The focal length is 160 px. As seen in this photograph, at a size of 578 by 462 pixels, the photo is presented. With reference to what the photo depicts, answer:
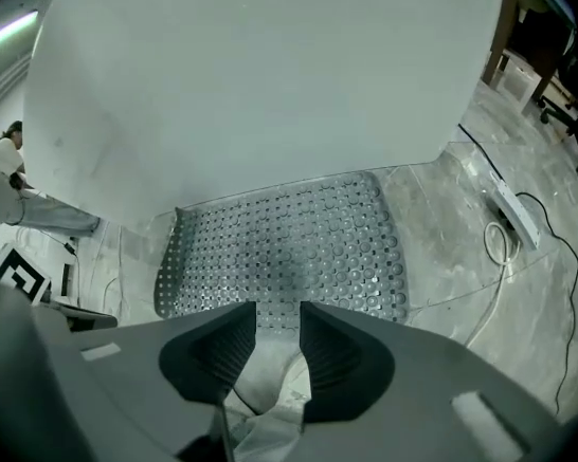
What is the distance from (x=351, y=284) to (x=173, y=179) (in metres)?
0.487

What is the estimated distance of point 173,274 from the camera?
16.25 inches

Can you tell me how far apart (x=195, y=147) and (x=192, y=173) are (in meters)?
0.093

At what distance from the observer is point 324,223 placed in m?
0.346

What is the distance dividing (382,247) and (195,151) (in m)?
0.423

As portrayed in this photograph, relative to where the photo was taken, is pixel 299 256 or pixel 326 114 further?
pixel 299 256

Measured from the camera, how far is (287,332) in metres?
0.303

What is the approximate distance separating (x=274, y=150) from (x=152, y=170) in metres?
0.304

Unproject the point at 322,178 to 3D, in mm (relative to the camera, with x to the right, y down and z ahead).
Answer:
(84, -131, 383)

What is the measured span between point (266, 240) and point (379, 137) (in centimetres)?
32.7

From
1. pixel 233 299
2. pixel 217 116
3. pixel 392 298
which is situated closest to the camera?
pixel 217 116

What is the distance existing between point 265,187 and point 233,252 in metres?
0.189

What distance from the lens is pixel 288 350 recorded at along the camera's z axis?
295mm

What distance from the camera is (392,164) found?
0.338 metres

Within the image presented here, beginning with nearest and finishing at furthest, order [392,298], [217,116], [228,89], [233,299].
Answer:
1. [228,89]
2. [217,116]
3. [392,298]
4. [233,299]

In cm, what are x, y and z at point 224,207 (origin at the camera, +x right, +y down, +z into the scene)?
(-18.4, -6.7, 43.6)

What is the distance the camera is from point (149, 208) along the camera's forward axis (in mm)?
482

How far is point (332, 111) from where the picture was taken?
0.710 feet

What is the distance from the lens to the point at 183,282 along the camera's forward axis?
40.5cm

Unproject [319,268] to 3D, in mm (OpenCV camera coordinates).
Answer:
(62, 76, 323)

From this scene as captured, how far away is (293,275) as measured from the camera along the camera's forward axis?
33.2 centimetres

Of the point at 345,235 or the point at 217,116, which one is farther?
the point at 345,235

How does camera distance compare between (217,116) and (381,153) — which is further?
(381,153)
